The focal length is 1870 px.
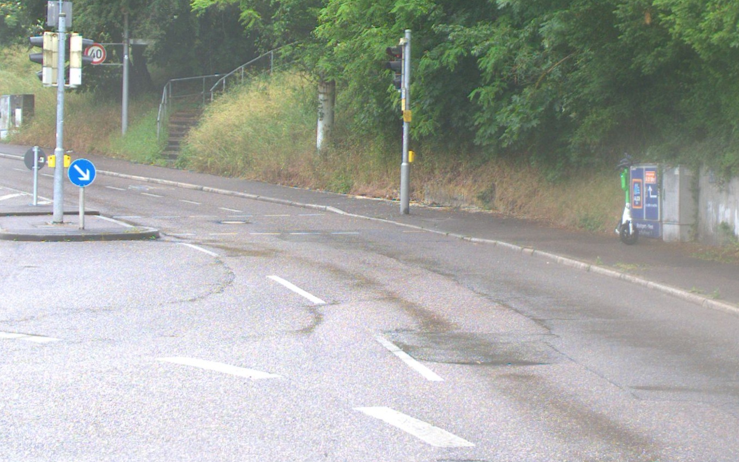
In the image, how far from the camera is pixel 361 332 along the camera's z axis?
52.9ft

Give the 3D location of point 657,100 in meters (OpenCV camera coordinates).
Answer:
(4.24, -1.91, 27.45)

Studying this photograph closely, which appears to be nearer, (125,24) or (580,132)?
(580,132)

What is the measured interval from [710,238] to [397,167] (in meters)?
13.2

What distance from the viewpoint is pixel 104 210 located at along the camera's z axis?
33153 millimetres

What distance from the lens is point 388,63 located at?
3668 cm

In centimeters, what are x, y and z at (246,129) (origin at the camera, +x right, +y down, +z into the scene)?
(-295, -241, 4469)

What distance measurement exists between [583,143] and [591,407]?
70.6 feet

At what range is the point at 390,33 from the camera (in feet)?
112

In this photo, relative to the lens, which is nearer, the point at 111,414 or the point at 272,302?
the point at 111,414

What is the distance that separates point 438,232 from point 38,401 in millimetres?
18658

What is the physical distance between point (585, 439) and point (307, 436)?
1.60 m

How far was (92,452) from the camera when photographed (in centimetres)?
990

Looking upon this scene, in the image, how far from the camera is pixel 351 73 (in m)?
40.2

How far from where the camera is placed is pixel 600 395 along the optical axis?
1251 cm

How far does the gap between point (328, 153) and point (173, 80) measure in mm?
17489

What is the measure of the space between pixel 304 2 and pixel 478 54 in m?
6.86

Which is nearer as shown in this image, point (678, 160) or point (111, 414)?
point (111, 414)

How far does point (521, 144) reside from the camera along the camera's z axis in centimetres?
3260

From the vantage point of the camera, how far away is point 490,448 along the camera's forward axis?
10175 millimetres

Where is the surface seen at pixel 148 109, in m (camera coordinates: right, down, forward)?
(-6.38, -3.48, 53.81)

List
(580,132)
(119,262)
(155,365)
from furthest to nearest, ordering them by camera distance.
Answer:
1. (580,132)
2. (119,262)
3. (155,365)

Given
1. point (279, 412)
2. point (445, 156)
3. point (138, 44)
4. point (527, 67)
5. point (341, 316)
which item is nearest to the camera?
point (279, 412)
